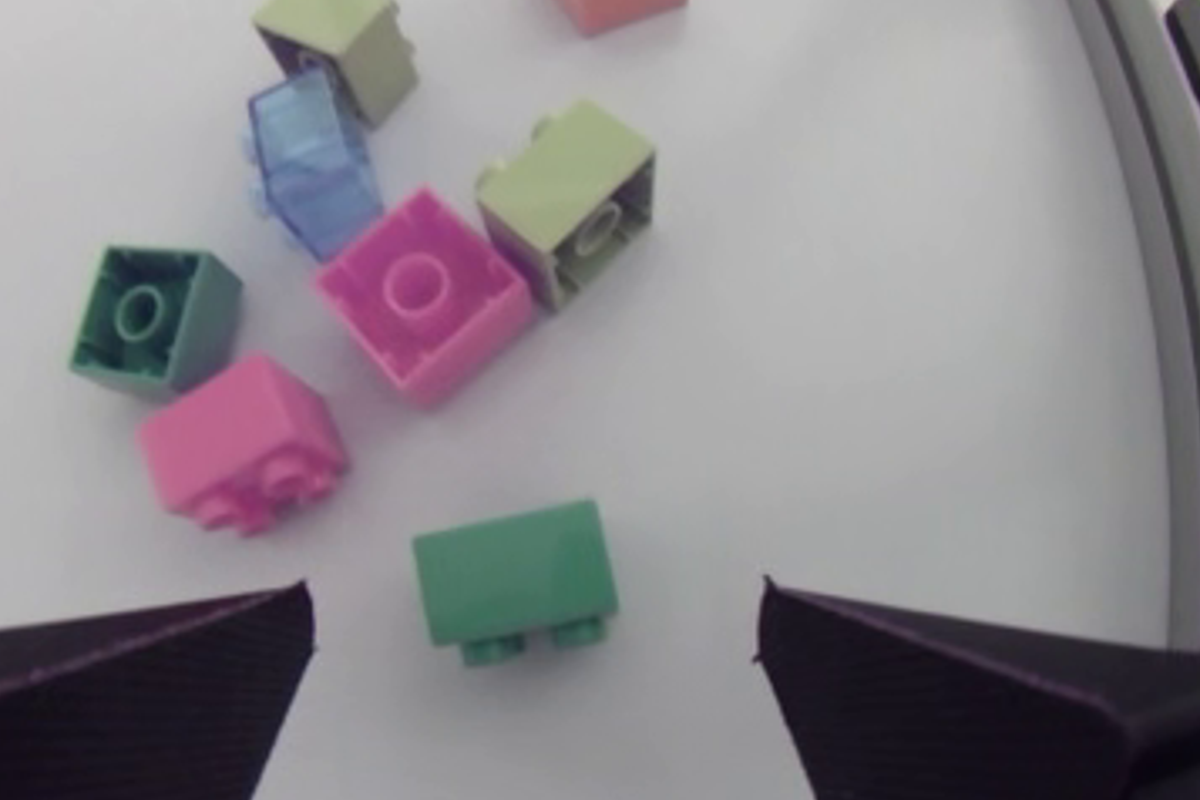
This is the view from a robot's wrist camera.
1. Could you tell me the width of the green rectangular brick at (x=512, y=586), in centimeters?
Approx. 2.1cm.
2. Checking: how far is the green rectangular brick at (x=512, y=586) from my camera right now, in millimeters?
Approx. 121mm.
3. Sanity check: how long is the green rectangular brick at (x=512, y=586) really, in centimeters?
Approx. 3.1cm.
